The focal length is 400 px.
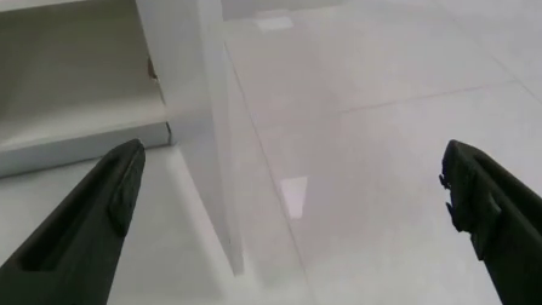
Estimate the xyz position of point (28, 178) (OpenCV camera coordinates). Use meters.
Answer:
(-0.538, 0.058, 0.866)

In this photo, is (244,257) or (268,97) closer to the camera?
(244,257)

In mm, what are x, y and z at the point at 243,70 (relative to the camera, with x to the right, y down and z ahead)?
(-79, -225, 1090)

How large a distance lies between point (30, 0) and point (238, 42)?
641mm

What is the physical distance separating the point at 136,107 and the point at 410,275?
25.22 inches

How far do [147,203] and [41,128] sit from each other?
256mm

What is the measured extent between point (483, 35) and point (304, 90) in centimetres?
60.1

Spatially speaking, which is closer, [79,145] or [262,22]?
[79,145]

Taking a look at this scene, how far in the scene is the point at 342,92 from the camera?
103.8cm

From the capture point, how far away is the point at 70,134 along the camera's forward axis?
78.4 centimetres

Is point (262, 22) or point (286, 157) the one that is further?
point (262, 22)

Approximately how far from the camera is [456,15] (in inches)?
49.56

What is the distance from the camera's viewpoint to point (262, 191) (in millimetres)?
847

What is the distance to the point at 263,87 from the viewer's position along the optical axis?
3.438ft

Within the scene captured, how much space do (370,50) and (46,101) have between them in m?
0.844

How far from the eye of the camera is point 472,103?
3.336 ft

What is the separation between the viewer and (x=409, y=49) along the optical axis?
1149mm

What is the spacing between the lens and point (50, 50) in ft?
3.089

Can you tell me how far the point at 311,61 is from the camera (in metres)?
1.115

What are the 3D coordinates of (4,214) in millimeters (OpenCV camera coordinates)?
(-556, 130, 810)

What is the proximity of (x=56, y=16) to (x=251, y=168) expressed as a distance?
665 millimetres
